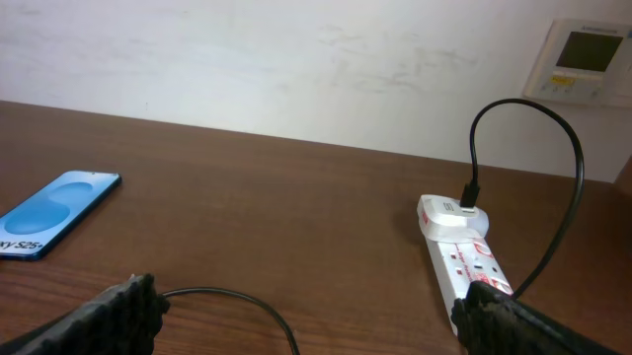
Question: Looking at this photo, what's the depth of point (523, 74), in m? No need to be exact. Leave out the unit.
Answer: 0.54

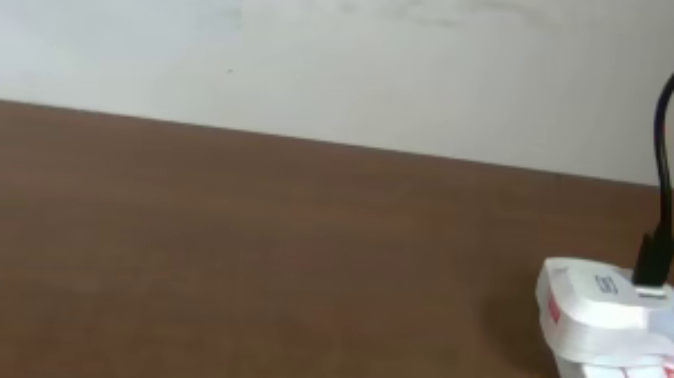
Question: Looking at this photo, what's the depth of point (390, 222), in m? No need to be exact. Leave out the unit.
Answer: 0.52

